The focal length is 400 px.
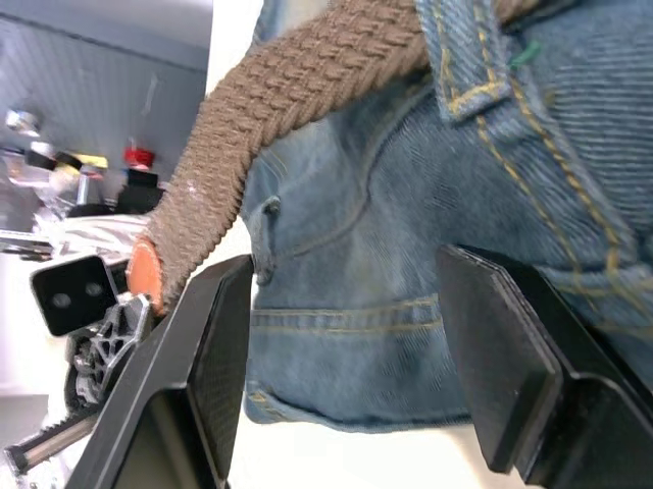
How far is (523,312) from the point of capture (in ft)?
0.216

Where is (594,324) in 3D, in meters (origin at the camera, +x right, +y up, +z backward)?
(0.050, -0.016, -0.072)

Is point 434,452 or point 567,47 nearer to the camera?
point 567,47

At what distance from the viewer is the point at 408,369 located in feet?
0.439

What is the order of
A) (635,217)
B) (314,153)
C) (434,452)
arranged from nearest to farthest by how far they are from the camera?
(635,217), (434,452), (314,153)

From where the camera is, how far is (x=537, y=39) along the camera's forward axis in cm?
7.9

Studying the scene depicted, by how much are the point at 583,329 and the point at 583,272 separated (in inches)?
0.73

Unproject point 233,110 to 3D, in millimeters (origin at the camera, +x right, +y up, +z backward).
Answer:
(-25, 36, -109)

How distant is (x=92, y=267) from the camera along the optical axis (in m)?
0.240

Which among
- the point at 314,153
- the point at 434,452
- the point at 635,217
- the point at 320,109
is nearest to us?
the point at 635,217

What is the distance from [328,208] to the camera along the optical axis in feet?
0.597

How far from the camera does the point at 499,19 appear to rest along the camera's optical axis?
0.079 m

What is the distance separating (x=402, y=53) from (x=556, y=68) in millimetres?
31

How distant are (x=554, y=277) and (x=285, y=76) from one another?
7.6 centimetres

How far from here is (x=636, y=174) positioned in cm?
6.8

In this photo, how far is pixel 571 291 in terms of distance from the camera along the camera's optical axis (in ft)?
0.250

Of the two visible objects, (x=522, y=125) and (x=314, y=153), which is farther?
(x=314, y=153)

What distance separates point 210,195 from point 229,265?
28 mm

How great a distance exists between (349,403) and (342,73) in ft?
0.407

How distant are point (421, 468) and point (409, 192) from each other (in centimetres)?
9.9

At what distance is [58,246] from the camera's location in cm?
112.9

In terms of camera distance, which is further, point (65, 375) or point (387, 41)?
point (65, 375)

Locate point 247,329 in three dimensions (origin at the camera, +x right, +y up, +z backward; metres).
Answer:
(-0.020, -0.023, -0.104)
